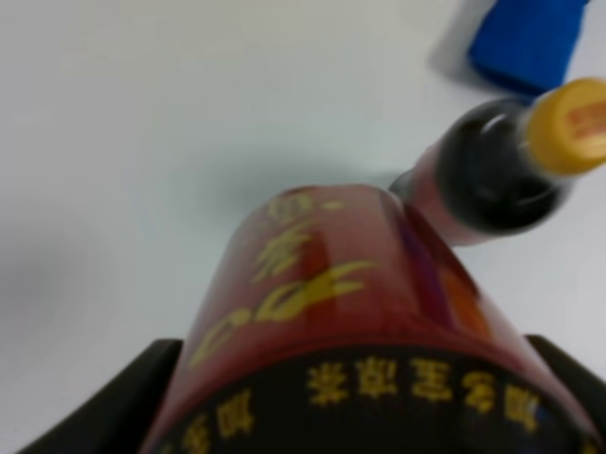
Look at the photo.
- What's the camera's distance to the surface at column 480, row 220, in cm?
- 25.0 cm.
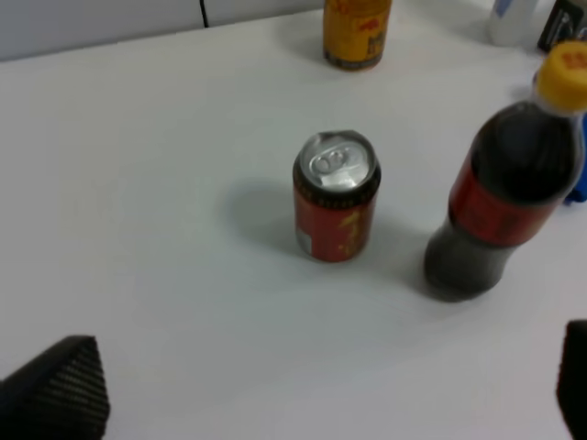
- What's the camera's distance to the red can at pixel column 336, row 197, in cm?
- 37.7 cm.
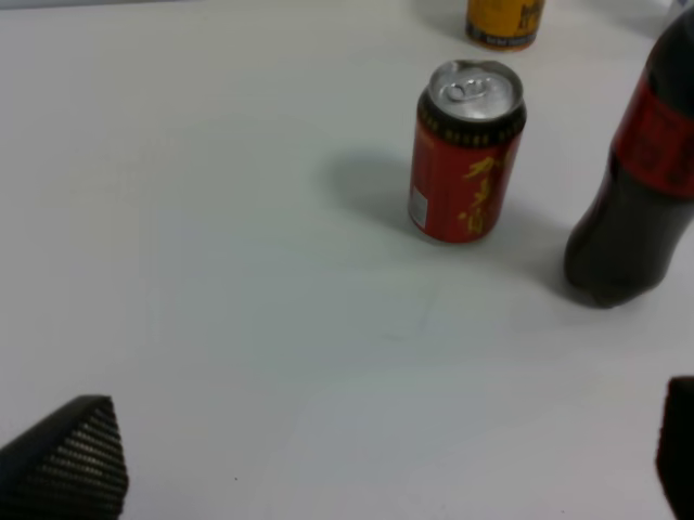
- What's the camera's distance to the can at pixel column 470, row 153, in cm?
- 38.6 cm.
